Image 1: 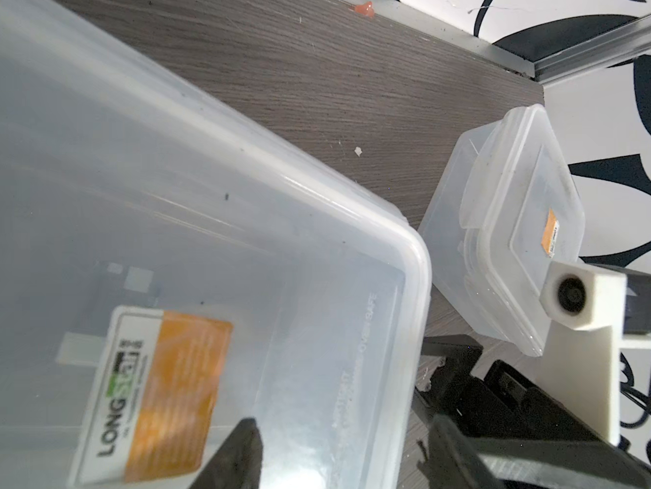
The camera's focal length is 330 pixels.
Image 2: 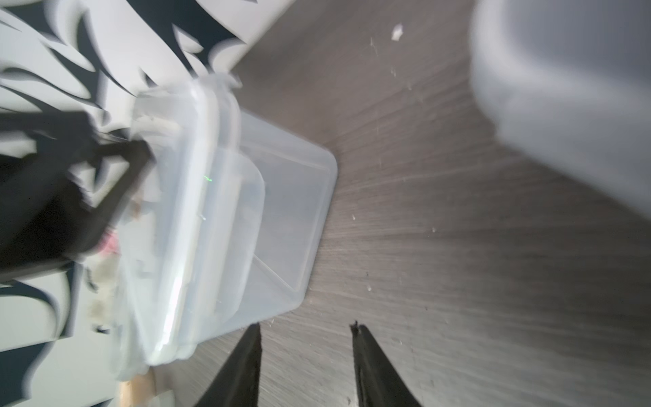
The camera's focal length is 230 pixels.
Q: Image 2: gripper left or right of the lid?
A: right
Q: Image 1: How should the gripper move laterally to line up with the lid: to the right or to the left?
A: right
